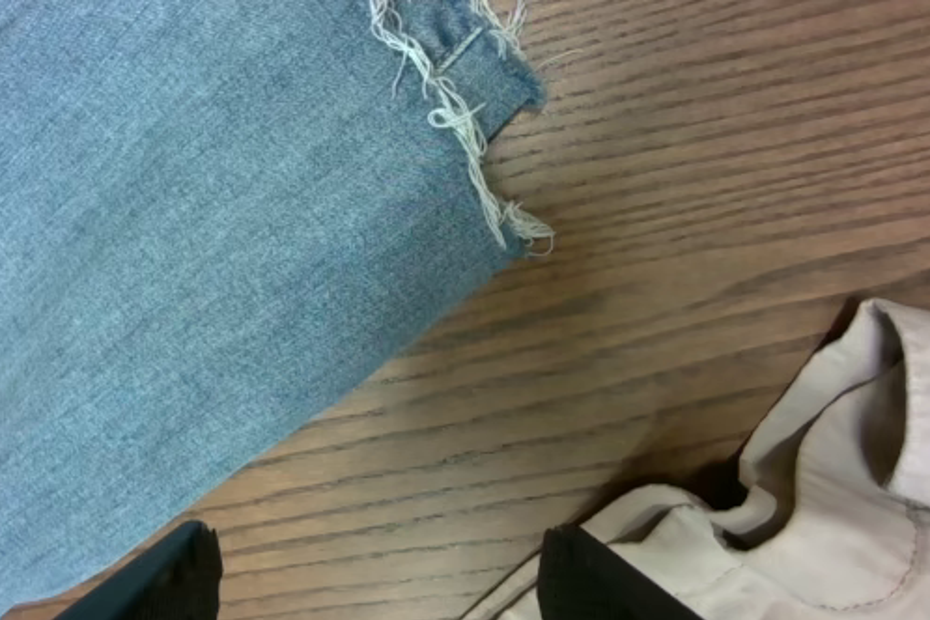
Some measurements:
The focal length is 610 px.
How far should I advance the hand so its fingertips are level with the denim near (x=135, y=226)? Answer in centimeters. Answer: The denim near (x=135, y=226): 11.5 centimeters.
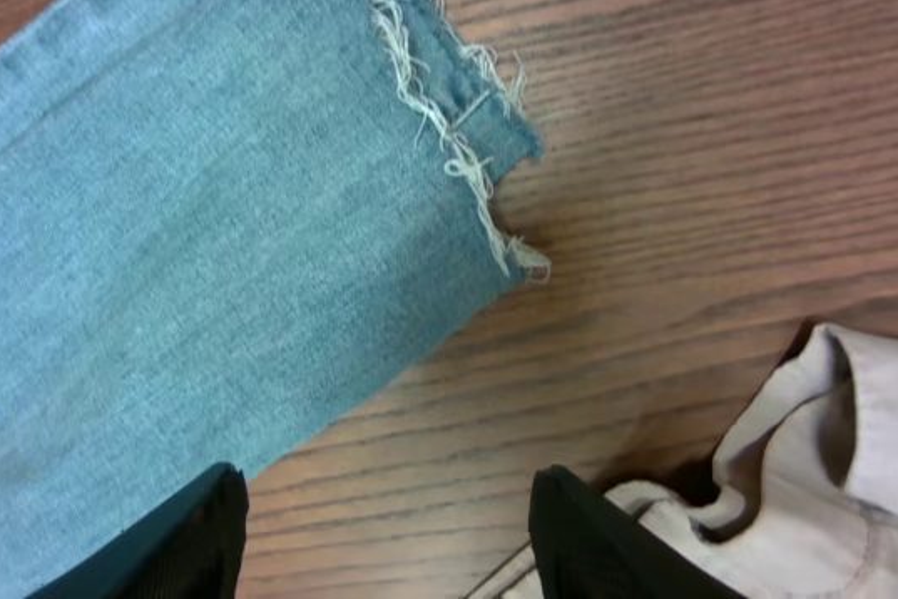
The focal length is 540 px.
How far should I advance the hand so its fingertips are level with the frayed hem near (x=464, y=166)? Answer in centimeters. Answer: The frayed hem near (x=464, y=166): 10.5 centimeters.
